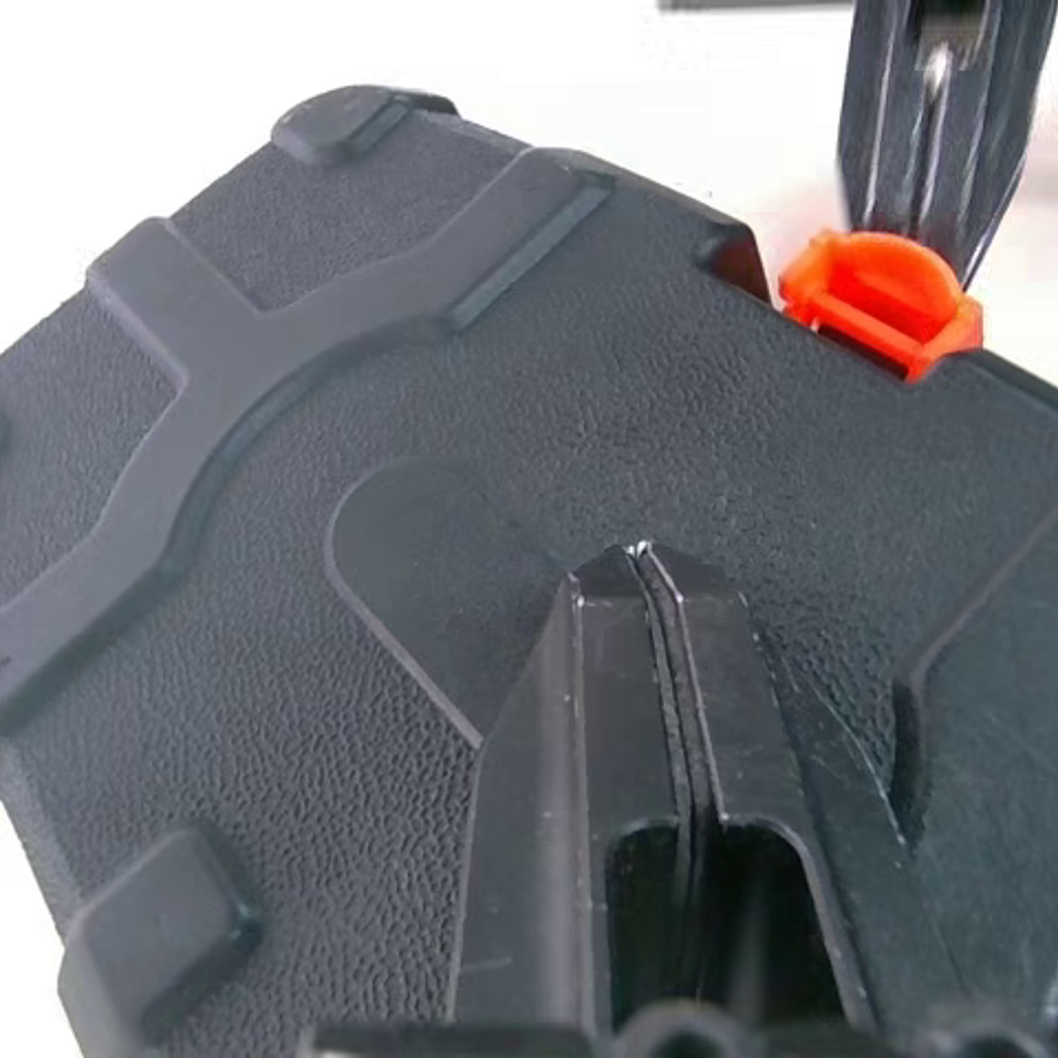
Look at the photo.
The width of the latch at (878,294) is 17 millimetres.
From the lens, the textured lid at (417,397) is about 140 millimetres away.
In this image, the depth of the latch at (878,294) is roughly 125 millimetres.
